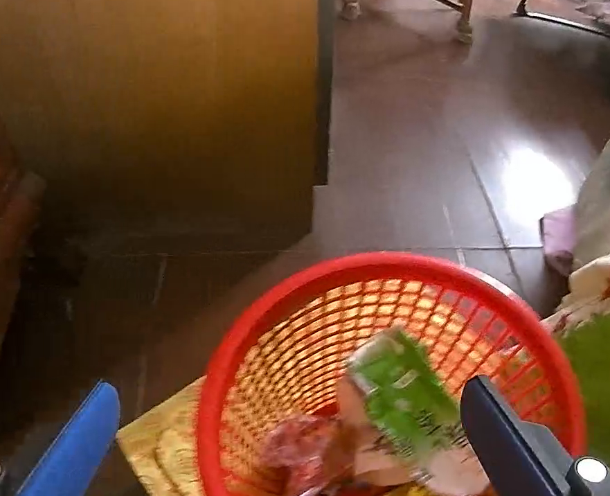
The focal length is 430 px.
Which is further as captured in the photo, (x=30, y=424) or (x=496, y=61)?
(x=496, y=61)

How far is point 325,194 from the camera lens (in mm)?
782

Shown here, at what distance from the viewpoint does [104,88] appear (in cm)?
48.0

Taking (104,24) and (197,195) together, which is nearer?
(104,24)

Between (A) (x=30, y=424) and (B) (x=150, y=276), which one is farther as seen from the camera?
(B) (x=150, y=276)

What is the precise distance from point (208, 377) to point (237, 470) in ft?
0.204

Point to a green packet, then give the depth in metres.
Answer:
[399, 400], 0.265 metres

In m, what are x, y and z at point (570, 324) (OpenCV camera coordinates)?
(0.234, 0.065, 0.320)

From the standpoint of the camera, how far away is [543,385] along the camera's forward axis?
0.218 m

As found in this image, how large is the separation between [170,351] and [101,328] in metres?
0.126

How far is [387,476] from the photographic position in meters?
0.248

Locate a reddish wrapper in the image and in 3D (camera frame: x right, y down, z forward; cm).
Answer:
(296, 447), at (-0.5, 14.3, 28.2)

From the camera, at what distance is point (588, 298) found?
34.1 centimetres

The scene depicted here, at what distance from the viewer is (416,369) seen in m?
0.271

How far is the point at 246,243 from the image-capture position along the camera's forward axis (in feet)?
2.310

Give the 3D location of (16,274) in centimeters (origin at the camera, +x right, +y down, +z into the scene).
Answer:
(-36.0, 3.1, 44.5)

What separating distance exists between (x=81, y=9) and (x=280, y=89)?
0.888ft

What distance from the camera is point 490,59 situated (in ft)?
3.954

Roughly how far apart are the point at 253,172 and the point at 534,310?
499mm
